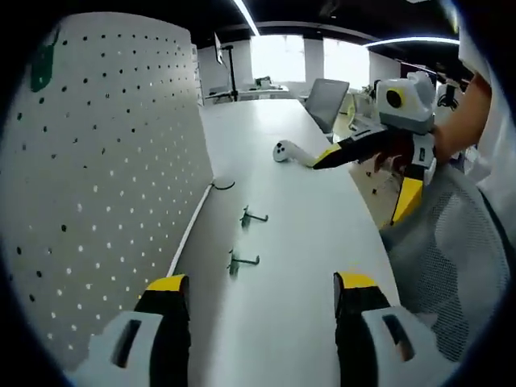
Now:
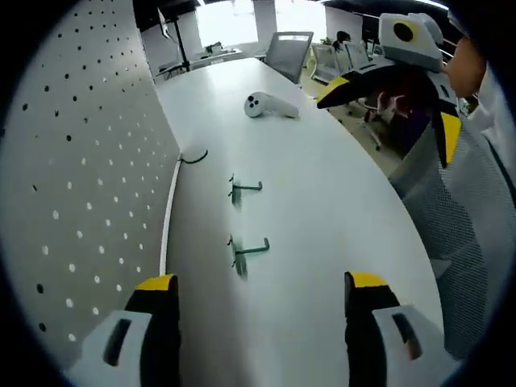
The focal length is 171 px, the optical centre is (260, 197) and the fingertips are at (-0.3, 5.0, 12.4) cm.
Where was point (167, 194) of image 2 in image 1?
[194, 209]
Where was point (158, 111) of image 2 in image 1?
[199, 135]
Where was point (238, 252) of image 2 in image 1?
[234, 260]
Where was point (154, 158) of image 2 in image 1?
[182, 174]
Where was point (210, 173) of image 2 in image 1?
[232, 201]
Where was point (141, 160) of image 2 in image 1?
[171, 174]
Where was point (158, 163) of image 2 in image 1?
[185, 179]
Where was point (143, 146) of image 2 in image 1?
[175, 162]
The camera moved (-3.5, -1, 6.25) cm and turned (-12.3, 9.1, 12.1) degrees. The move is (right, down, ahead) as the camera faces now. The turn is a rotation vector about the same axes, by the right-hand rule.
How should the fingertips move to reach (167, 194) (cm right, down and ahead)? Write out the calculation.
In image 1: (194, 209)
Lens distortion: too large to triangulate
Estimated depth: about 23.3 cm
Right of the camera: about -14.2 cm
Down from the camera: about -0.4 cm
From the fingertips = (right, down, depth) - fingertips = (-14.2, -0.4, 23.3) - (-0.3, 5.0, 12.4) = (-13.9, -5.4, 10.9) cm
Between the fingers? no
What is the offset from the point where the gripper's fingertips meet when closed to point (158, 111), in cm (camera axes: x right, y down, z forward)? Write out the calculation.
In image 1: (199, 135)
Lens distortion: too large to triangulate
Estimated depth: about 21.7 cm
Right of the camera: about -16.7 cm
Down from the camera: about -14.0 cm
From the fingertips = (right, down, depth) - fingertips = (-16.7, -14.0, 21.7) - (-0.3, 5.0, 12.4) = (-16.4, -19.0, 9.3) cm
Between the fingers? no
